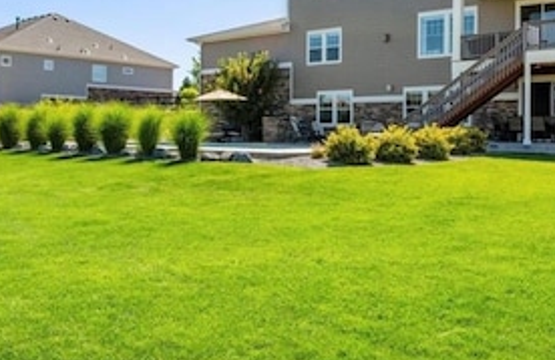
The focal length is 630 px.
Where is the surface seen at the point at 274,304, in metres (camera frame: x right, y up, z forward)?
(-0.03, -0.91, 4.82)

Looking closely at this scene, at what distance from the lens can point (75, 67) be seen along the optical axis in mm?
39467

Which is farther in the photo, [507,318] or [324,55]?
[324,55]

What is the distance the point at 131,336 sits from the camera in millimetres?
4252

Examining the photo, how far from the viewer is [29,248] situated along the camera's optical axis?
665 centimetres

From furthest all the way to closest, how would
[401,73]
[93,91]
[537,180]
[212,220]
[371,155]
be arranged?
[93,91] > [401,73] > [371,155] > [537,180] > [212,220]

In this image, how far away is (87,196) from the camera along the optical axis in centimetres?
1026

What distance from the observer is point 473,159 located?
14473 mm

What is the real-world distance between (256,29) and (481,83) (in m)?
12.7

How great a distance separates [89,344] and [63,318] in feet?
1.80

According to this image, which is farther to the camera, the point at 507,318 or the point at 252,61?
the point at 252,61

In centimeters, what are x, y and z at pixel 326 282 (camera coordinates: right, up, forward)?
(40, -82, 533)

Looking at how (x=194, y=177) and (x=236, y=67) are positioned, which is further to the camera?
(x=236, y=67)

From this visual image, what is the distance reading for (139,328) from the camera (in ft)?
14.4

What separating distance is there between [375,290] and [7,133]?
18.0 meters

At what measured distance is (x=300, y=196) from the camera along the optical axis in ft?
32.0

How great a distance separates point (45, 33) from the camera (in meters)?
39.5

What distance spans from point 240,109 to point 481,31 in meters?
10.2

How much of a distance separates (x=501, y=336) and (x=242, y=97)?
21.8m

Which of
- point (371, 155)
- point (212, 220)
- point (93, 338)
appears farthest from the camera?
point (371, 155)

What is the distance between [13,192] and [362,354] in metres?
8.66

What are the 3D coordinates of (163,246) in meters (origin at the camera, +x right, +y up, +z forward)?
(-1.19, -0.67, 6.69)

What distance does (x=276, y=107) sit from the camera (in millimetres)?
27321
